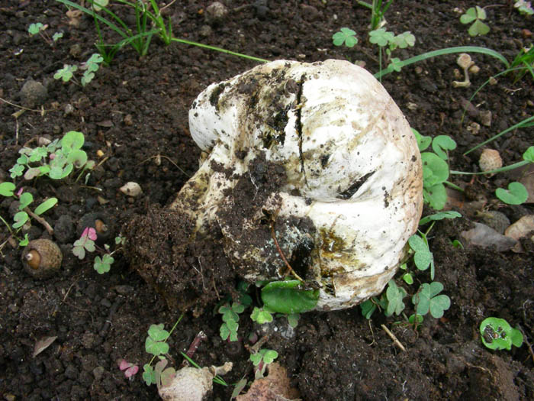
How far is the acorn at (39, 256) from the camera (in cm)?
33.2
